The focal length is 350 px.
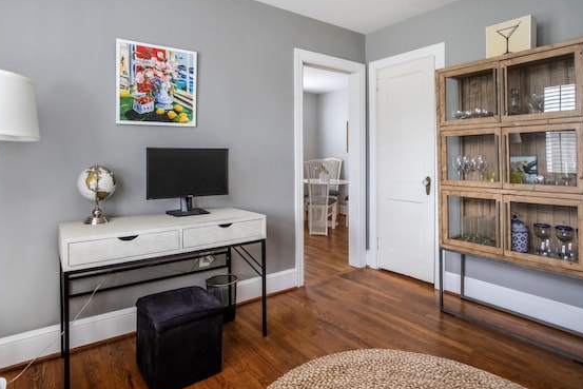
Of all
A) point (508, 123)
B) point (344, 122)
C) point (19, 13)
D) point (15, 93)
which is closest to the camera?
point (15, 93)

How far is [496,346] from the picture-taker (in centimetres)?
233

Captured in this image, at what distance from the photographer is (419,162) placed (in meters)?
3.43

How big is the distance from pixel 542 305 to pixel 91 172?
10.7 ft

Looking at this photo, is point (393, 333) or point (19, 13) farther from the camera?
point (393, 333)

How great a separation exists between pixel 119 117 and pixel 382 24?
2.74 m

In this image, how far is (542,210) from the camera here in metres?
2.53

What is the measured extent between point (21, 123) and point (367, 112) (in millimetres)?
3180

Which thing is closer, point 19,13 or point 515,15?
point 19,13

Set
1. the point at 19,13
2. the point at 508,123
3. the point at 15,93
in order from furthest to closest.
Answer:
the point at 508,123, the point at 19,13, the point at 15,93

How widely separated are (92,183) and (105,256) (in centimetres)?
52

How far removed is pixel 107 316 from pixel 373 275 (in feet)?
8.23

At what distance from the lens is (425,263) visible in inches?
135

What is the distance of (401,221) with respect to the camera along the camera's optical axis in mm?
3630

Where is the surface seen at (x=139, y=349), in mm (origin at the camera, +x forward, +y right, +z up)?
(1967, -873, -887)

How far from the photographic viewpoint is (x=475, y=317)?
8.95 feet

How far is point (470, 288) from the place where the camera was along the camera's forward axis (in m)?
3.08

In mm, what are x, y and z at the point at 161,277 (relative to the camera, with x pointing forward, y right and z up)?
(2483, -944, -603)

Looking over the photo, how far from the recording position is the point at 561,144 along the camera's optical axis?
233 centimetres

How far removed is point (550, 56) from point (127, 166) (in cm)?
285

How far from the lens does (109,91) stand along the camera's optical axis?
221cm

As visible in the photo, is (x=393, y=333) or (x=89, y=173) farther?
(x=393, y=333)

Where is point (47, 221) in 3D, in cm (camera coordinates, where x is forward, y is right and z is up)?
(205, -149, -17)
